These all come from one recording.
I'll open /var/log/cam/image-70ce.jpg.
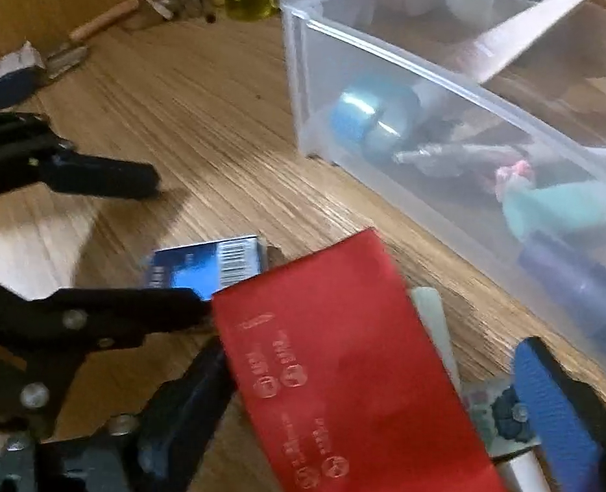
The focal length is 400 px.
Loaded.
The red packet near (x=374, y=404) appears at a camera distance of 9 centimeters.
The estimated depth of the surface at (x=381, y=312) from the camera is 10 centimeters.
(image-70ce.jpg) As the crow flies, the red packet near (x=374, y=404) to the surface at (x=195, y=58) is 27 centimeters.
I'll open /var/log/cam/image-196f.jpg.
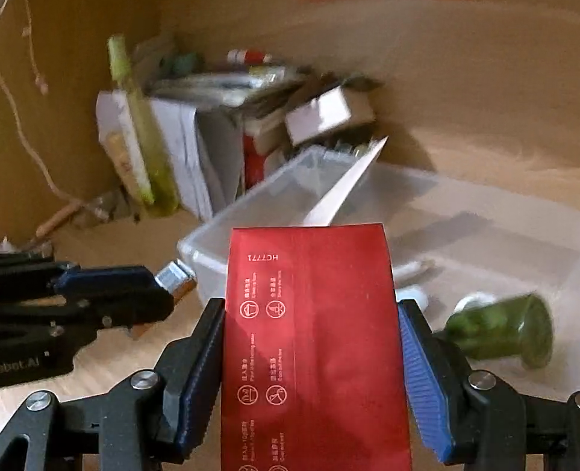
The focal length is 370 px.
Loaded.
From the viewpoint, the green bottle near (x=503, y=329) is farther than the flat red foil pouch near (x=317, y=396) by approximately 6 centimeters.
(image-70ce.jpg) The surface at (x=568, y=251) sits 10 centimeters from the camera.
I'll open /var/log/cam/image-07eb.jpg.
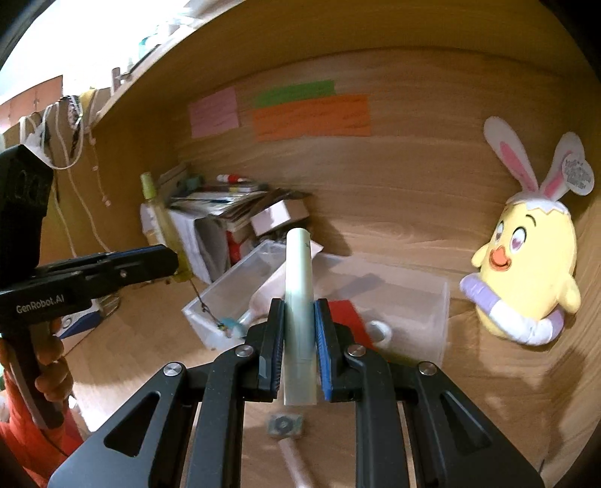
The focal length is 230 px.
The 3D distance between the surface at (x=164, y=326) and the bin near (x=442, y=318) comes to 38 centimeters.
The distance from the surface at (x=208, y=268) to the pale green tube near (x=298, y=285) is 29 centimeters.
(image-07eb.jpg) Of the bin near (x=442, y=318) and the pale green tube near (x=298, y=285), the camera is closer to the pale green tube.
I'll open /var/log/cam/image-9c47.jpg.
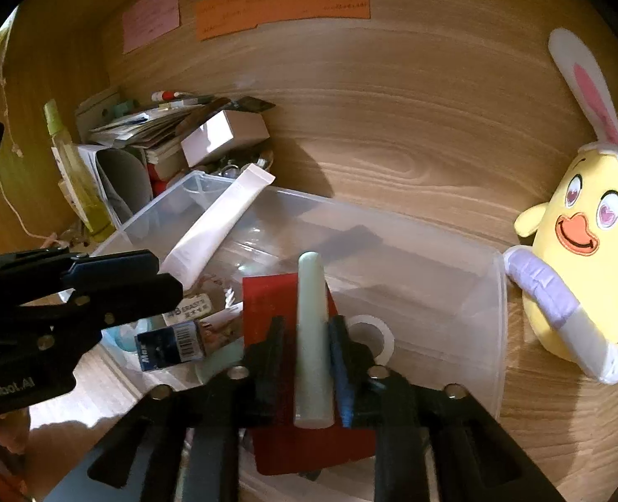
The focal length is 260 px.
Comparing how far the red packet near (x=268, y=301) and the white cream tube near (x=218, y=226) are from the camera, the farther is the white cream tube.
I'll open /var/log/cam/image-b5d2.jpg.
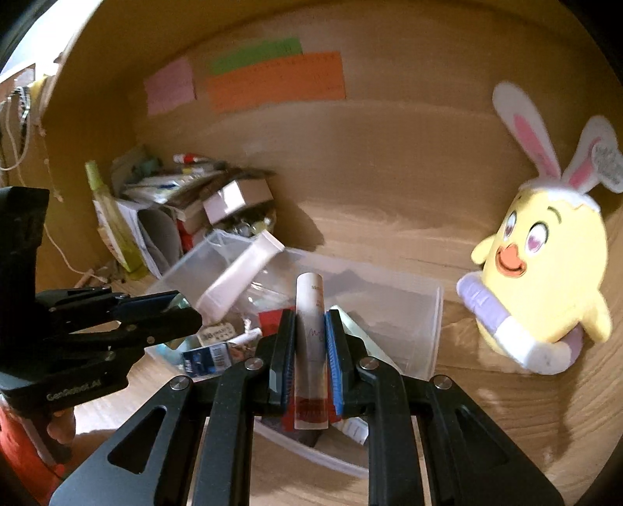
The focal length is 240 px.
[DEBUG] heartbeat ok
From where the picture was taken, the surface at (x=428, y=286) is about 19 centimeters away.
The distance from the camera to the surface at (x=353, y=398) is 7 centimeters.
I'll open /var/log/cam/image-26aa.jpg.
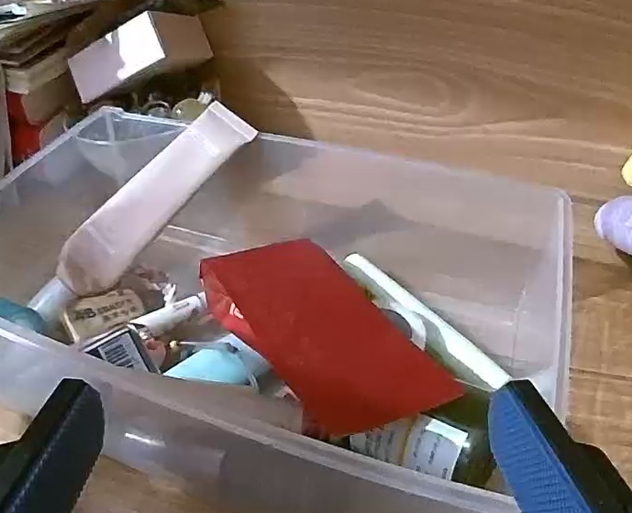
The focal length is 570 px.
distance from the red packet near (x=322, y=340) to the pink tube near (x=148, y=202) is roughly 12 centimeters
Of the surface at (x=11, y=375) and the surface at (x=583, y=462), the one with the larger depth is the surface at (x=11, y=375).
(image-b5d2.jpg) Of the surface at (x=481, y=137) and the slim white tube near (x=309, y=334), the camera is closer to the slim white tube near (x=309, y=334).
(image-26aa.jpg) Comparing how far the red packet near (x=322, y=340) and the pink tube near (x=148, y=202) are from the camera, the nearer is the red packet.
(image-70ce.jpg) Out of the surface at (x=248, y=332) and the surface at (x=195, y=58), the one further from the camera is the surface at (x=195, y=58).
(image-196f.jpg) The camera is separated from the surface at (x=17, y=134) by 37 centimeters.
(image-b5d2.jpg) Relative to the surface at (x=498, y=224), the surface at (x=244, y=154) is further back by 10 centimeters.
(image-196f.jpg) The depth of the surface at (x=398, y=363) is 10 centimeters.
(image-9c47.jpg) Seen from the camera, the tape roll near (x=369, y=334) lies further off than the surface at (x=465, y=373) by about 4 centimeters.
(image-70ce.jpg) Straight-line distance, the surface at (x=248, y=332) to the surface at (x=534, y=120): 9 centimeters.
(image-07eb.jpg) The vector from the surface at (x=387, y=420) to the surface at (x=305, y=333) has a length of 6 centimeters.
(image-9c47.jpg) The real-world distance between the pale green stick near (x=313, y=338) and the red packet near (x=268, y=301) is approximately 5 centimeters.
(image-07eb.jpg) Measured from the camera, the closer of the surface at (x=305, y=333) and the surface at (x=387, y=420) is the surface at (x=387, y=420).
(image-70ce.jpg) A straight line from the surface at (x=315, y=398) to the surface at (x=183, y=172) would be 14 centimeters long.
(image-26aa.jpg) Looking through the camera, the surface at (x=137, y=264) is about 32 centimeters away.
